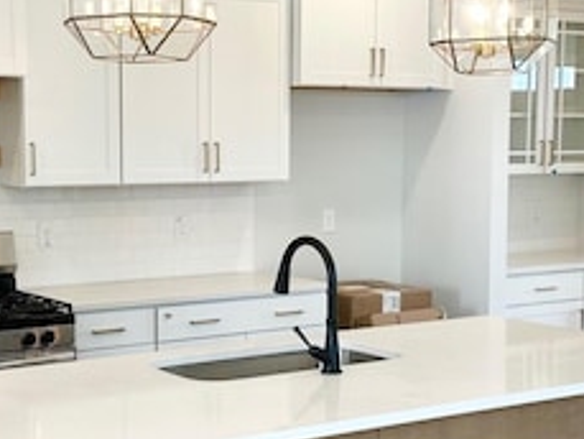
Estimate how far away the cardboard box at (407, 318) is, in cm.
532.4
